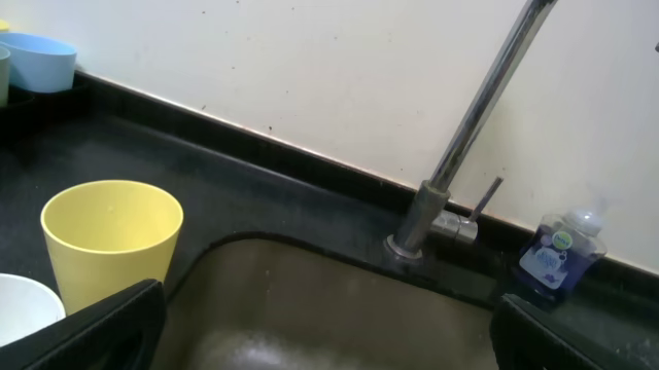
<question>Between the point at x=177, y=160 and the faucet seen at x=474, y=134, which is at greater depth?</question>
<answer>the point at x=177, y=160</answer>
